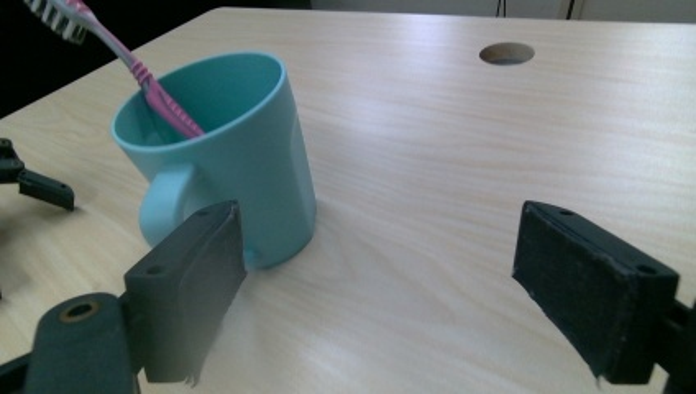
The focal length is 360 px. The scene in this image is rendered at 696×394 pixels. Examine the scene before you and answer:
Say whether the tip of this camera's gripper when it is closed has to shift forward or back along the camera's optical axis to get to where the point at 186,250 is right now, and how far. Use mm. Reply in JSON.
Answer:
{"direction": "back", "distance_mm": 42}

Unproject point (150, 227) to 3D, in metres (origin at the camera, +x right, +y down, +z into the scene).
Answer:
(-0.073, 0.011, 0.132)

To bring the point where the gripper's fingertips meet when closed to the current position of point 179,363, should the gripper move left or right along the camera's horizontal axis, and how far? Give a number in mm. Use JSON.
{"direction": "left", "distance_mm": 40}

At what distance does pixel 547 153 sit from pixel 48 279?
1.163 feet

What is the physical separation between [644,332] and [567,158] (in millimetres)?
202

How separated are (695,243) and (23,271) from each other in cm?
41.9

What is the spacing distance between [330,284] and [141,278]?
0.14 meters

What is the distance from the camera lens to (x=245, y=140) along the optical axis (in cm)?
15.0

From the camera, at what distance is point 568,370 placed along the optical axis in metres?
0.15

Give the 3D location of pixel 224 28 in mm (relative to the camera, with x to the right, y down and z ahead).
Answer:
(-198, -270, 570)

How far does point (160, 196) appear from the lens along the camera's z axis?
0.13 m

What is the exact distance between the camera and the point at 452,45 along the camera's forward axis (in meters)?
0.38

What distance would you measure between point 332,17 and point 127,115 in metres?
0.41

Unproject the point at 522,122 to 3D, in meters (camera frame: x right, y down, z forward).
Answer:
(0.132, -0.056, 0.268)

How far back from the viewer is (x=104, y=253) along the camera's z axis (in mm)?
254

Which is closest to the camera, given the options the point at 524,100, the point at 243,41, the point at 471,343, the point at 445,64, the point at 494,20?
the point at 471,343

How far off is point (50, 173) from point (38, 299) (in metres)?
0.17

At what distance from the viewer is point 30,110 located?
1.565 ft

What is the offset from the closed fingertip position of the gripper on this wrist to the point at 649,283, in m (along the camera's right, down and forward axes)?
(0.042, 0.008, -0.052)

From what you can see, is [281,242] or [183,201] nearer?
[183,201]

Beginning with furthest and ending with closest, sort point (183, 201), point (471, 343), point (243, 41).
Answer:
point (243, 41), point (471, 343), point (183, 201)

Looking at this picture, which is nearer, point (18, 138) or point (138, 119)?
point (138, 119)

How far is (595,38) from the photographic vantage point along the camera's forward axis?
1.094 ft

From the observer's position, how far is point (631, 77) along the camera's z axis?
281 mm

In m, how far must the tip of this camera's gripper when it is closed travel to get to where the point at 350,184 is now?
0.14

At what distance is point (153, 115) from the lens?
0.637 ft
